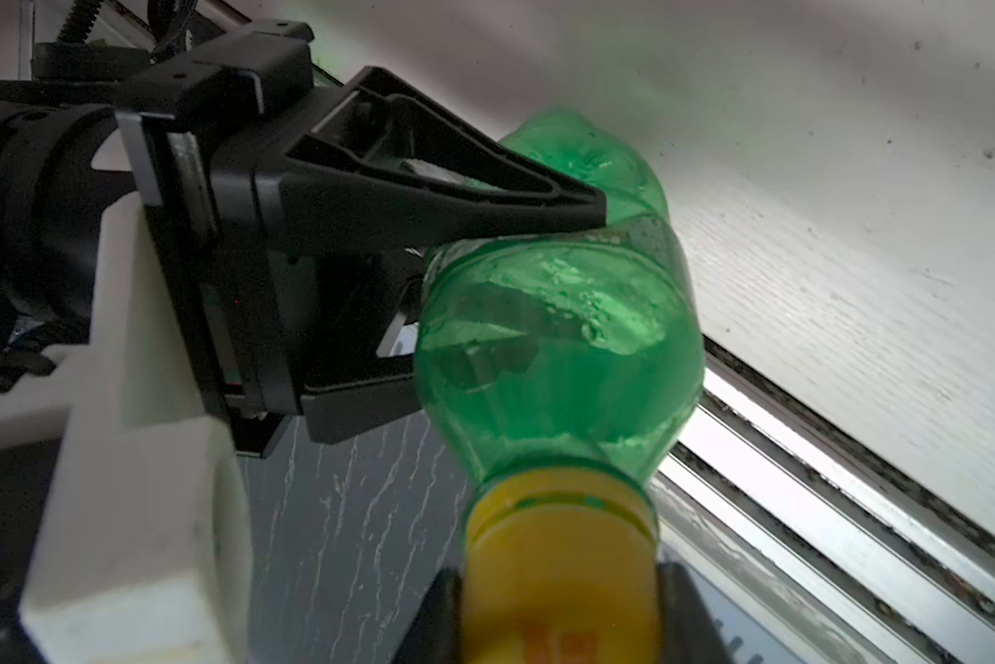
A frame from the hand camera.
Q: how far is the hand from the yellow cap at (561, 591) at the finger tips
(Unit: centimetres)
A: ~1.7 cm
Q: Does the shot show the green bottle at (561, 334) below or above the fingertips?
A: above
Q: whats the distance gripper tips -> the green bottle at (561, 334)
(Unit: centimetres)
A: ~4.4 cm
